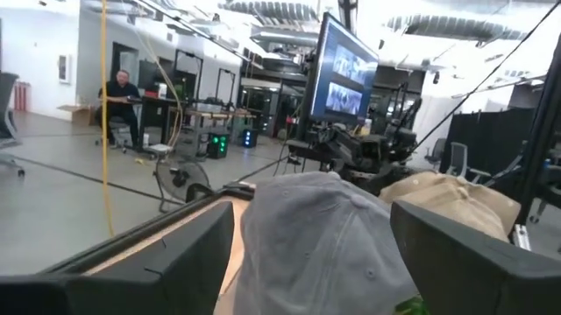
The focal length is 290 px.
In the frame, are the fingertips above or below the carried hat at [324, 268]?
Above
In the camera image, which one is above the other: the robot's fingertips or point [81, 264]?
The robot's fingertips
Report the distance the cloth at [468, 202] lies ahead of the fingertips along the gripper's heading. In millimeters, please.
~240 millimeters
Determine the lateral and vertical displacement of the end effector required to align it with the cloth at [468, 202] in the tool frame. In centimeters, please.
23.8 centimeters to the right, 12.6 centimeters down
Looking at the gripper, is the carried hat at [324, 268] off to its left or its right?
Right
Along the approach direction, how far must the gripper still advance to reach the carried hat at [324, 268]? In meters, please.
~0.087 meters
